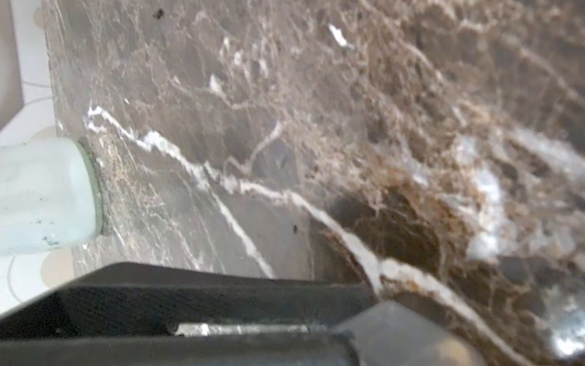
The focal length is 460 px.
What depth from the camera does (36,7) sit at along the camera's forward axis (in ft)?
1.381

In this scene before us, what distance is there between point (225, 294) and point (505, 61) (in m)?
0.089

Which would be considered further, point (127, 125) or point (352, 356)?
point (127, 125)

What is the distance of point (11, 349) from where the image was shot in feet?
0.326

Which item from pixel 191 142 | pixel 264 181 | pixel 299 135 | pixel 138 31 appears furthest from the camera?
pixel 138 31

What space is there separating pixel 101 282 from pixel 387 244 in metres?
0.077

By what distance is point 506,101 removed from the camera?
8.0 cm

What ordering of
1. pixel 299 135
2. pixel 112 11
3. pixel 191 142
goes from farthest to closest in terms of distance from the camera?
pixel 112 11 → pixel 191 142 → pixel 299 135

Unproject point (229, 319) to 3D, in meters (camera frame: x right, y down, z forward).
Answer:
(-0.014, 0.033, 0.130)

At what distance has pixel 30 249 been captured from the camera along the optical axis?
329 millimetres

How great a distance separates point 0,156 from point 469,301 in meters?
0.297

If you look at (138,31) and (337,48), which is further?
(138,31)

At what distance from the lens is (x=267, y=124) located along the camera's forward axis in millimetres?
152

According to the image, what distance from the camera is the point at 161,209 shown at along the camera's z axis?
0.809ft

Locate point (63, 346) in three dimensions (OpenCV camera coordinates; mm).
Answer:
(-38, 27, 97)

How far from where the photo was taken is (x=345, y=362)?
3.46 inches

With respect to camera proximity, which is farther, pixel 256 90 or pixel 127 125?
pixel 127 125

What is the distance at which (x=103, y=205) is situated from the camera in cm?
33.0

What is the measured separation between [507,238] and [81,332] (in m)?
0.114

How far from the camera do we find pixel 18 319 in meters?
0.131

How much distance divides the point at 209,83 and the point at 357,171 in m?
0.080

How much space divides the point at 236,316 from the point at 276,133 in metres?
0.052

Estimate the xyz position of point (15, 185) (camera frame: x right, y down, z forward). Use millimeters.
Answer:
(-146, 1, 314)
